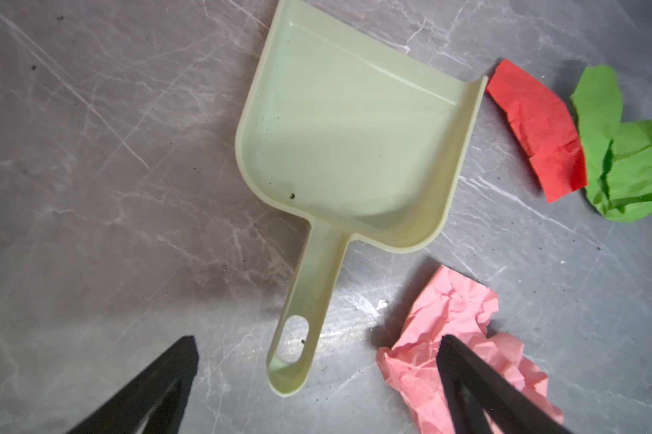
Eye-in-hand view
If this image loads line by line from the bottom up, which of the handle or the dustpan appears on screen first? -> The handle.
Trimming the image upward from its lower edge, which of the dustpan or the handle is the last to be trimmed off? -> The dustpan.
